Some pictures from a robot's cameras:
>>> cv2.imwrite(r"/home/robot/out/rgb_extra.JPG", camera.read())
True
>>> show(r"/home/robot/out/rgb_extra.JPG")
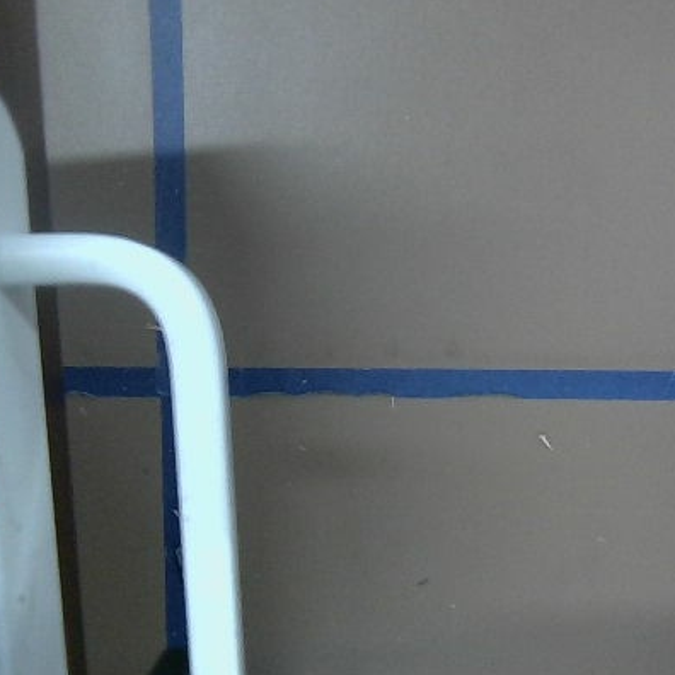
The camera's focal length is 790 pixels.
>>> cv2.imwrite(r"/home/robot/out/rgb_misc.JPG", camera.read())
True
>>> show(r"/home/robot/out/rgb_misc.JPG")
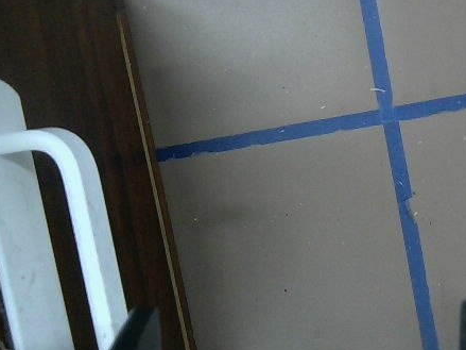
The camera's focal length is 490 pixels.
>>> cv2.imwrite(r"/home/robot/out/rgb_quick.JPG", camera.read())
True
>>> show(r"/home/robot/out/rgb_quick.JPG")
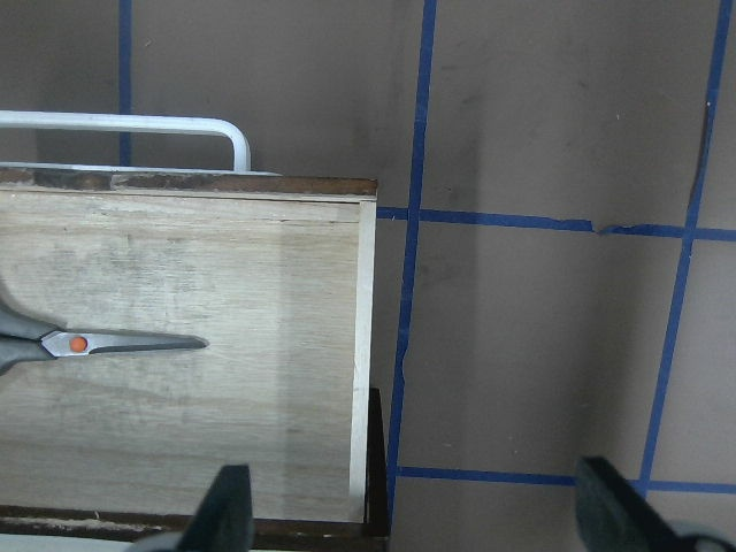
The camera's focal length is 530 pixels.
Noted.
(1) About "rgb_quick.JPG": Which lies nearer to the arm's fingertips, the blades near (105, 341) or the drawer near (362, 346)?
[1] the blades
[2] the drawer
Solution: 2
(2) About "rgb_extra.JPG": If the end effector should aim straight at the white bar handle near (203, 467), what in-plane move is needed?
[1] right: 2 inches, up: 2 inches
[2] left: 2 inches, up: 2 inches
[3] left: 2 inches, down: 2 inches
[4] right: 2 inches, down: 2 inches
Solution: 2
